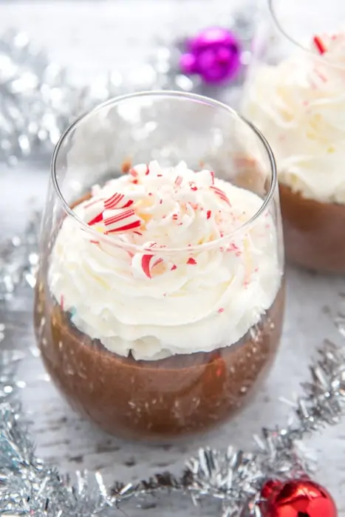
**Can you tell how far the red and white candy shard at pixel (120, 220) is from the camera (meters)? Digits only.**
0.431

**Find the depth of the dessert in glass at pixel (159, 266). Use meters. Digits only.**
0.422

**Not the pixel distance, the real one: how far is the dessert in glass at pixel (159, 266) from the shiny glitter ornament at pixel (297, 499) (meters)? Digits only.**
0.103

